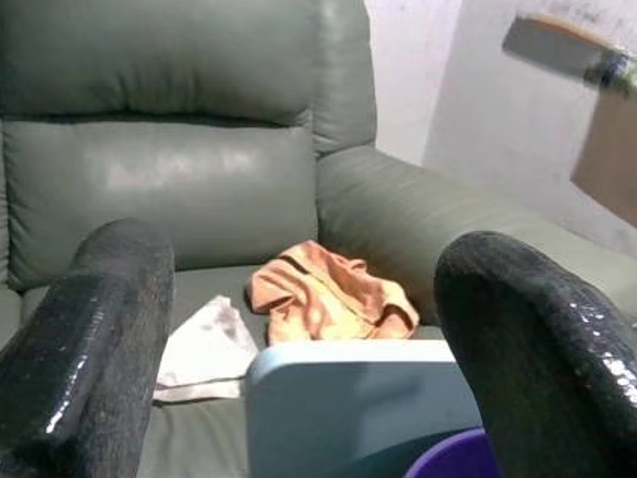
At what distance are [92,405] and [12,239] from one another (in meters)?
0.90

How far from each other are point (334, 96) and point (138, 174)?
1.343 feet

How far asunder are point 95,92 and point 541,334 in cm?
91.3

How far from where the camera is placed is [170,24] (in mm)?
890

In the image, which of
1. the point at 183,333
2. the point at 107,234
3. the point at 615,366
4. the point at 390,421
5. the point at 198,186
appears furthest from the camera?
the point at 198,186

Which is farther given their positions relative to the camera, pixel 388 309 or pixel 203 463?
pixel 388 309

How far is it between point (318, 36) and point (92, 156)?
1.547ft

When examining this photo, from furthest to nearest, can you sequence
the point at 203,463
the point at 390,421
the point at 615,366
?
the point at 203,463 > the point at 390,421 > the point at 615,366

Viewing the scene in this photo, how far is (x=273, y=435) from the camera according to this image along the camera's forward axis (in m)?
0.46

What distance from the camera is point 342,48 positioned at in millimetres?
1133

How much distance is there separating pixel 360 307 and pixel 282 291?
114 mm

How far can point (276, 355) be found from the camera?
0.45m

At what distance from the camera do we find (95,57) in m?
0.86

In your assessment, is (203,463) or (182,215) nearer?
(203,463)

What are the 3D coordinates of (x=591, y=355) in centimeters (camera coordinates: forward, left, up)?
(6.8, -2.9, -1.2)

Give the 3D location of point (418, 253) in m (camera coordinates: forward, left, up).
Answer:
(0.921, -0.149, -0.021)

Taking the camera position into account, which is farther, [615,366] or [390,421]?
[390,421]

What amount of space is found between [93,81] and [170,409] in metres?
0.50

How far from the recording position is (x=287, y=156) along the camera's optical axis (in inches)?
41.31

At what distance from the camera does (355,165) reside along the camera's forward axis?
109.5 centimetres

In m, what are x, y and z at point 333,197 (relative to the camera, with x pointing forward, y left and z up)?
(1.071, -0.026, 0.075)

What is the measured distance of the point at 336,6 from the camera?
1.14 metres

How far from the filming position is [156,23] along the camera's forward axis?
88.0cm
